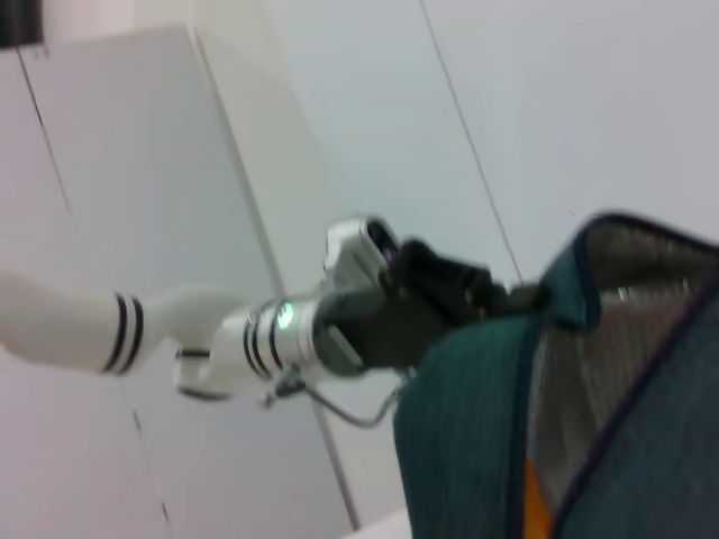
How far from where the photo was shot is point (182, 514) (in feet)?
4.795

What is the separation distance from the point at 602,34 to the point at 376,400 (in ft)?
2.722

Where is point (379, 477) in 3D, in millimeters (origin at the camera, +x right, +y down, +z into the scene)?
(25, 424, 1404)

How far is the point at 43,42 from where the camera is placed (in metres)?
3.552

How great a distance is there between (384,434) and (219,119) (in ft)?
2.712

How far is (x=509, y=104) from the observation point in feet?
2.439

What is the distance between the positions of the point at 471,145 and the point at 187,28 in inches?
42.32

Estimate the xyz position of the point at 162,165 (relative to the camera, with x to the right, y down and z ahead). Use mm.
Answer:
(-469, -244, 1567)

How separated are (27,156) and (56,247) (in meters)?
0.209

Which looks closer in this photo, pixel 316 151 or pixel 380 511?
pixel 316 151

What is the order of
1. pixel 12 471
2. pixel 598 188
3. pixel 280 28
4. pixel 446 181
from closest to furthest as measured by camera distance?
1. pixel 598 188
2. pixel 446 181
3. pixel 280 28
4. pixel 12 471

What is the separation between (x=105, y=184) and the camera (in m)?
1.528

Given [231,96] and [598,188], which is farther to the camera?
[231,96]

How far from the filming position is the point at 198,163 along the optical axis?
158.9cm

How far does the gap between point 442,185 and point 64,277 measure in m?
0.964

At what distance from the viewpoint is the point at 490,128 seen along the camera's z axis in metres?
0.780

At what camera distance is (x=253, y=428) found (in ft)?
5.020

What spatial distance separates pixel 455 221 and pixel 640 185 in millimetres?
286

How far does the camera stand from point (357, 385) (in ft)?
4.408

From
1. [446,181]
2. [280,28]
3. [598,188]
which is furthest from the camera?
[280,28]

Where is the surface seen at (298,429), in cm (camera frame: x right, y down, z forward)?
(-15.7, 36.0, 155.5)

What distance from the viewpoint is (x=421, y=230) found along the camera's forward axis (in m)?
0.953

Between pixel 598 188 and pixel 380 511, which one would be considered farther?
pixel 380 511
